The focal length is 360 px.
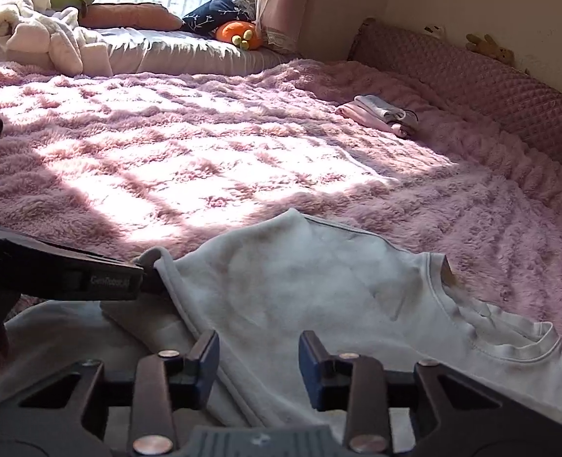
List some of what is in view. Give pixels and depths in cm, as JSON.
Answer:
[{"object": "quilted headboard cushion", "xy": [537, 108], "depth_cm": 150.6}, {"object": "orange plush toy", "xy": [240, 35], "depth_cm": 148.5}]

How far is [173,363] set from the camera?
89 mm

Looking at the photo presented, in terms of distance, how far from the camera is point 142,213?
1.228ft

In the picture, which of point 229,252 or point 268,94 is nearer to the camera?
point 229,252

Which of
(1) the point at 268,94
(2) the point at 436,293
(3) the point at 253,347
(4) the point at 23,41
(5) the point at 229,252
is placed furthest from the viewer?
(1) the point at 268,94

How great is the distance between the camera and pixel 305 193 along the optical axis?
513 mm

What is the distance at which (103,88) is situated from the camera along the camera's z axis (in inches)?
31.16

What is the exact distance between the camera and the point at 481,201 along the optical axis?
31.79 inches

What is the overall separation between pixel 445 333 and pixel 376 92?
1.520m

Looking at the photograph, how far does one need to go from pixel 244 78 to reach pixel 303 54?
0.513 m

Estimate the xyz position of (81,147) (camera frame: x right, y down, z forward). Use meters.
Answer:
(-0.293, -0.125, 0.478)

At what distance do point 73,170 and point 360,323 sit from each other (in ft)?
1.272

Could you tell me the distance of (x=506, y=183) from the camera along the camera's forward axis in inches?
45.45

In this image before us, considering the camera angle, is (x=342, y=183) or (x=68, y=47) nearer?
(x=342, y=183)

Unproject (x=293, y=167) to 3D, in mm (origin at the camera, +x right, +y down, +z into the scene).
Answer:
(22, -102, 611)

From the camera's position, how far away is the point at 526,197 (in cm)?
111.3

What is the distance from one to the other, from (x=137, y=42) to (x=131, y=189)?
0.950 m

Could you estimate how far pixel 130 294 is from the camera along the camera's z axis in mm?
189
